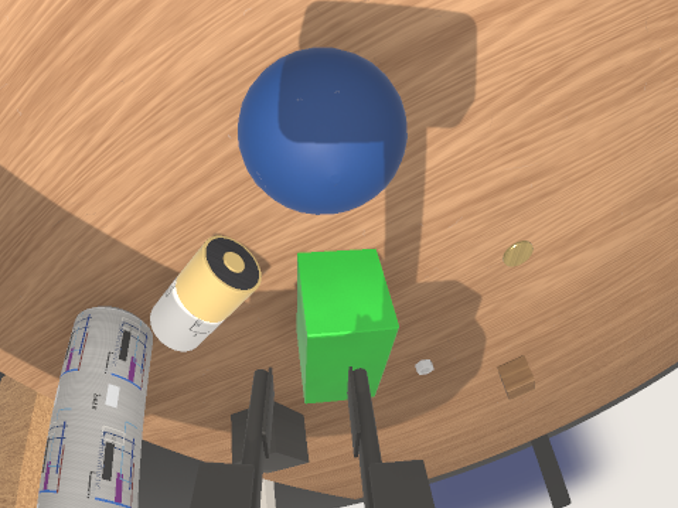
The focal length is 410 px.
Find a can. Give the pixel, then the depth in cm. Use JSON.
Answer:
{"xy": [96, 429], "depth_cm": 16.6}

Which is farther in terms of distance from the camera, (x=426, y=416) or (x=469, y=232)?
(x=426, y=416)

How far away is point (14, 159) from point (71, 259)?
0.218 feet

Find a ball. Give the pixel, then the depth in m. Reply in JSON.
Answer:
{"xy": [322, 130], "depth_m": 0.107}

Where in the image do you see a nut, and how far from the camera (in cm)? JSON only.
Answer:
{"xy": [423, 367], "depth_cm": 31.6}

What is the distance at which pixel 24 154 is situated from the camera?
0.143 metres

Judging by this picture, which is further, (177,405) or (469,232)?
(177,405)

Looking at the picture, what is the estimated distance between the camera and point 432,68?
15.2 cm

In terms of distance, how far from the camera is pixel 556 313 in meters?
0.311

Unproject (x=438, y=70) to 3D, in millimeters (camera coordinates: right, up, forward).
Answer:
(41, 74, 153)

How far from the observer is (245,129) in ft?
0.387

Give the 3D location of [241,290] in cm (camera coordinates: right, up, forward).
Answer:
(-4.4, -1.7, 18.1)

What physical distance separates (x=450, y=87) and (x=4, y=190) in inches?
8.36

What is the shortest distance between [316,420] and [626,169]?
0.337m

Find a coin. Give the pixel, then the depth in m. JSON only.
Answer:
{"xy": [518, 254], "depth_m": 0.242}

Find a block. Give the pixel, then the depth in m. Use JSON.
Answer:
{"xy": [341, 321], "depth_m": 0.184}

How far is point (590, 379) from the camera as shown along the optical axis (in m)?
0.467

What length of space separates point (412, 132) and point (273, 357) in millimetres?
185

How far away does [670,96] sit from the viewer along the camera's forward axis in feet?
0.566

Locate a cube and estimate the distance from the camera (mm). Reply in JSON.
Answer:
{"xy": [282, 439], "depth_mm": 316}

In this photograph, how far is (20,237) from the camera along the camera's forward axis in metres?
0.173

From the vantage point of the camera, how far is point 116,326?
211mm
